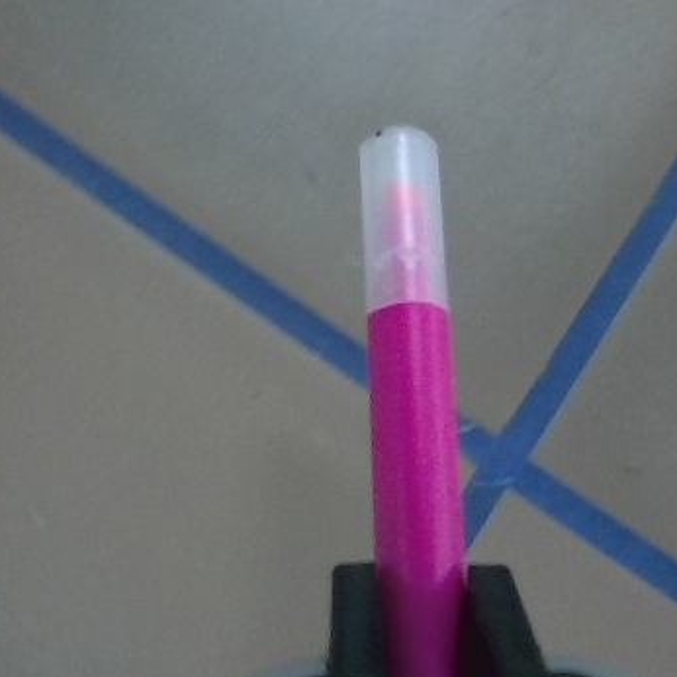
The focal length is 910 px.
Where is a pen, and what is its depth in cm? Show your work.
Location: (417, 511)
Edges: (373, 450), (457, 445)
Size in the image = sqrt((457 - 373)^2 + (450 - 445)^2) = 84 px
Real size ≈ 1.5 cm
Depth = focal length * real size / size in the image = 910 * 1.5 / 84 = 16.2 cm
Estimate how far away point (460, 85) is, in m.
0.278
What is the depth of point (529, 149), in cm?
27.5
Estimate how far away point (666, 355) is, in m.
0.265
